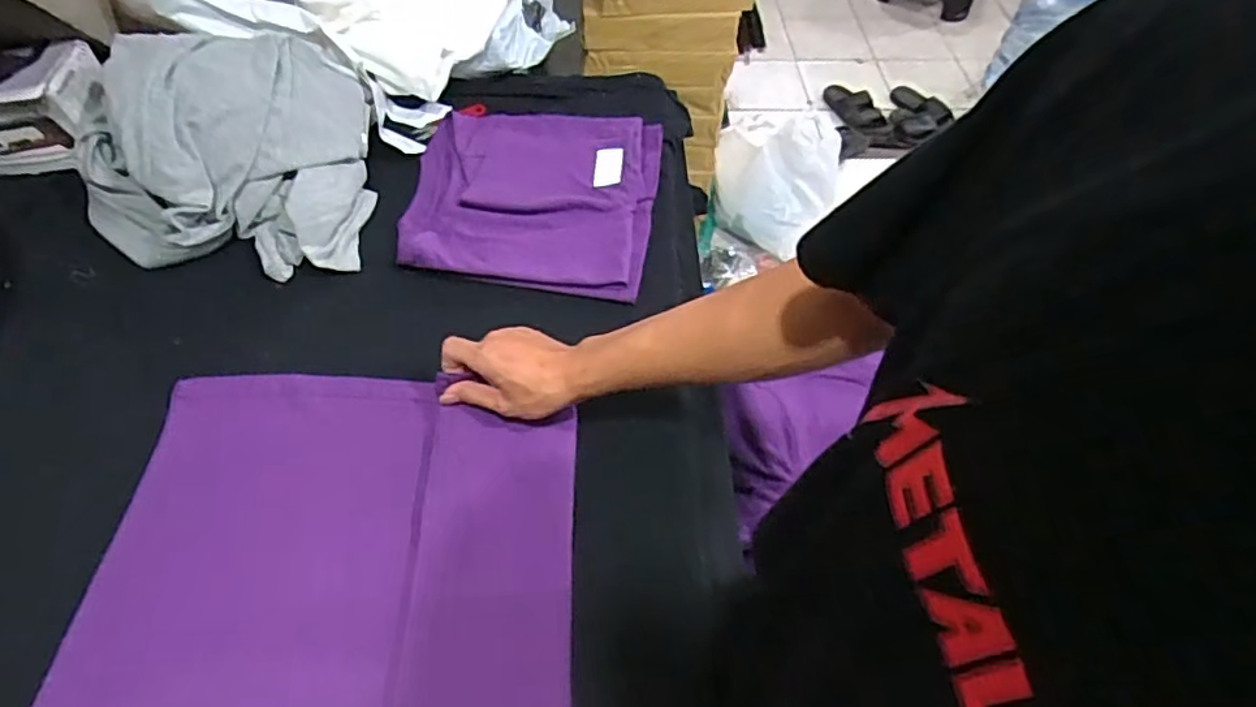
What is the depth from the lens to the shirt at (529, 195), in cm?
87.3
